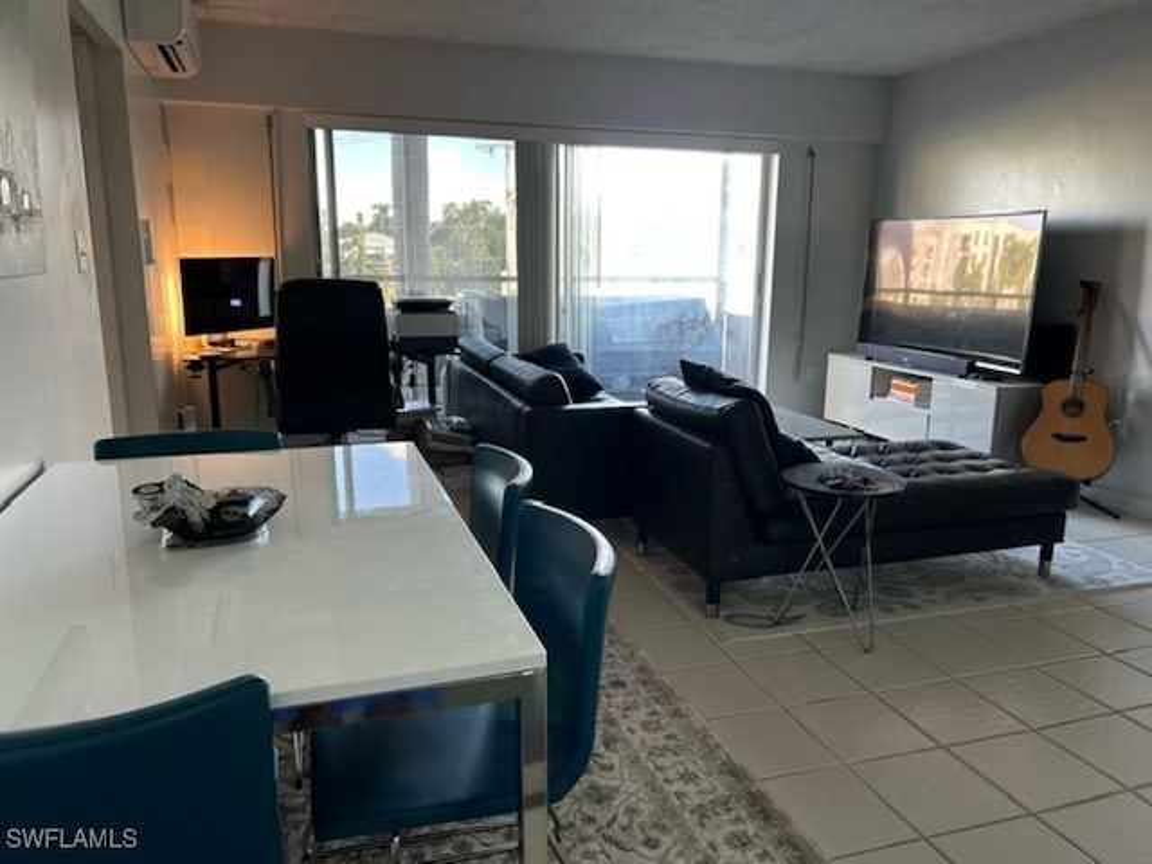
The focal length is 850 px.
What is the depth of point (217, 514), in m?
1.50
